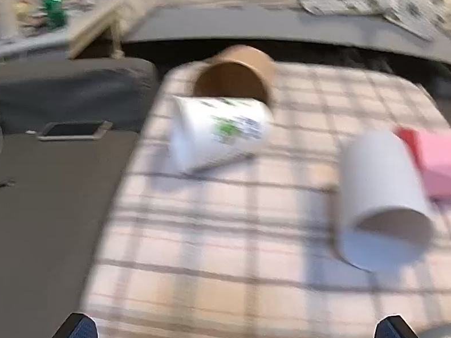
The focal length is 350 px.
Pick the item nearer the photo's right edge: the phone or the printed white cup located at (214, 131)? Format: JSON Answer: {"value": "the printed white cup"}
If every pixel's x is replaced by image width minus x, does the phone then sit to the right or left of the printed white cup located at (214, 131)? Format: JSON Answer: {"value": "right"}
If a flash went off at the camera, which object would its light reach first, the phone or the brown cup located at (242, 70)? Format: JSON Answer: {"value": "the brown cup"}
